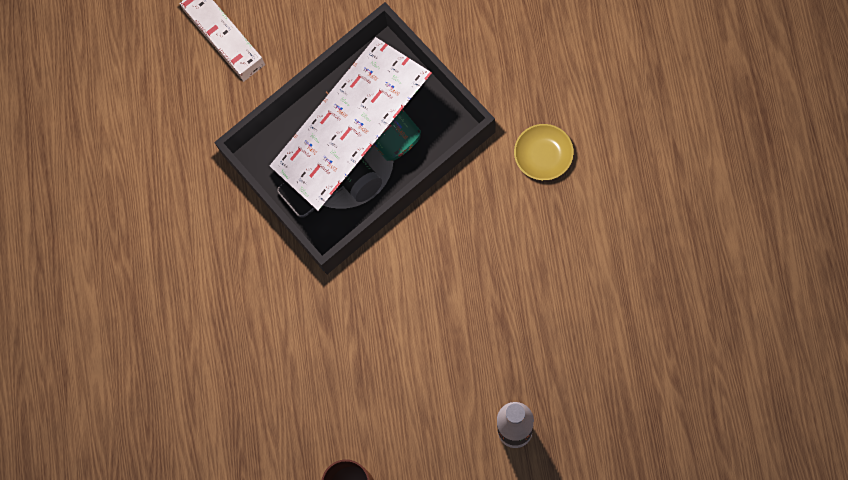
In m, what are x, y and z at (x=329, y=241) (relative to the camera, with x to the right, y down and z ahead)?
(-0.169, 0.003, 2.508)

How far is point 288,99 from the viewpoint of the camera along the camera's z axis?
2.545 metres

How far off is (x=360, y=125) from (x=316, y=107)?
0.702 feet

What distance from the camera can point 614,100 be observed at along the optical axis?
2.544m

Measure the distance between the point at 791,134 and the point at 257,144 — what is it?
962 millimetres

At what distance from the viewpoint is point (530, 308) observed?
2.459 metres

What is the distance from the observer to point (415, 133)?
245.1 centimetres

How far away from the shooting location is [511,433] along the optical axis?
2.252 metres

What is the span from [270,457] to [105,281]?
1.445 ft

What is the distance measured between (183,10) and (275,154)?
342 mm

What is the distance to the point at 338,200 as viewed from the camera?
251.3cm

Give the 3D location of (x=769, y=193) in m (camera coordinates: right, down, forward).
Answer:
(0.612, -0.082, 2.484)

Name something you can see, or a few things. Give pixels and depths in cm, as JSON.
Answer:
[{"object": "bottle", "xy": [515, 424], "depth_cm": 220.5}]

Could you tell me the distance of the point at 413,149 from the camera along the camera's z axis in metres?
2.542

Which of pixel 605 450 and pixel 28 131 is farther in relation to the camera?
pixel 28 131

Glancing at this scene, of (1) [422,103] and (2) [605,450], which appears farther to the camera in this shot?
(1) [422,103]

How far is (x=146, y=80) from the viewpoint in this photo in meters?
2.610
